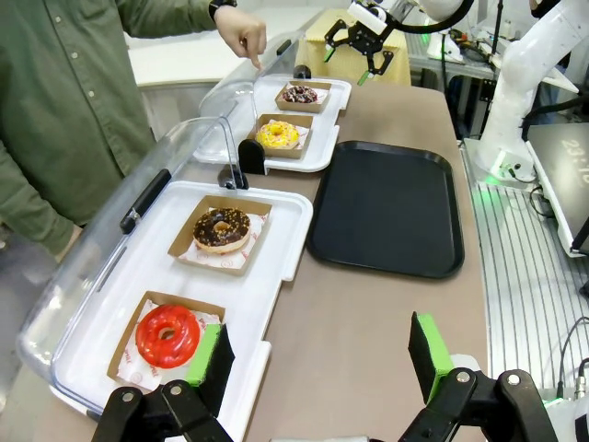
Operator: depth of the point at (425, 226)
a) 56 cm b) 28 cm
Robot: a
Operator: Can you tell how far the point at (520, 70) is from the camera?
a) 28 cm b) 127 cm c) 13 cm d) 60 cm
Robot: d
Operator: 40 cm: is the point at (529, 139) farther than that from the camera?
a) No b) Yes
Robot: b
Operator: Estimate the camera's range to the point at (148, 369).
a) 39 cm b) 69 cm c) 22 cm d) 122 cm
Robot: a
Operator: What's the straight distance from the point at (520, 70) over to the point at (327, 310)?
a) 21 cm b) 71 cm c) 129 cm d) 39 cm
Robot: b
